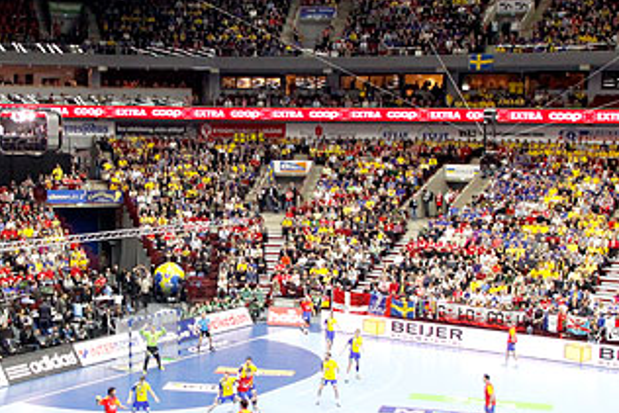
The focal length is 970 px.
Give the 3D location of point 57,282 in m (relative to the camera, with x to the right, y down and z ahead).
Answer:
(-9.16, 2.77, 34.48)

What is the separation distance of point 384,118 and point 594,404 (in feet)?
84.6

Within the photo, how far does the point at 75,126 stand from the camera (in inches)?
2001

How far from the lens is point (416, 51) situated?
2015 inches

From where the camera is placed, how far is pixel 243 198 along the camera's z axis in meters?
48.2

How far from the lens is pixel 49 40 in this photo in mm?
53409

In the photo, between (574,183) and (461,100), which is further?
(461,100)

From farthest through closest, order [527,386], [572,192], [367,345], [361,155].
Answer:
[361,155] → [572,192] → [367,345] → [527,386]

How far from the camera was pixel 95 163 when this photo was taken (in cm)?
4764

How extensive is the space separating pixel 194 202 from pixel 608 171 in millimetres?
18478

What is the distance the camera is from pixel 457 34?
168 feet

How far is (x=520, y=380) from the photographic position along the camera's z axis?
2892 centimetres

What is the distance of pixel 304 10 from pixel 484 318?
94.3 ft

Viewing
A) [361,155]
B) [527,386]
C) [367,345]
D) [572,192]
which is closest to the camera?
[527,386]

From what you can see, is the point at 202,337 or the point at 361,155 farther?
the point at 361,155

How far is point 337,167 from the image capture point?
162ft

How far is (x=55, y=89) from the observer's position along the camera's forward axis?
52.4 m

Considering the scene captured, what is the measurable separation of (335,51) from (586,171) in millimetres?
15914

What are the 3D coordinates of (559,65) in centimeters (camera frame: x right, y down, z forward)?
(1156, -654, 4699)

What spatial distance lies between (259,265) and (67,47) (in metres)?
19.5

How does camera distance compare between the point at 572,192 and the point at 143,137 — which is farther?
the point at 143,137

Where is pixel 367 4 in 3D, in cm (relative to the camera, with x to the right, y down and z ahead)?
(320, -1143, 5622)

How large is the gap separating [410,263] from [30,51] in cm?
2416
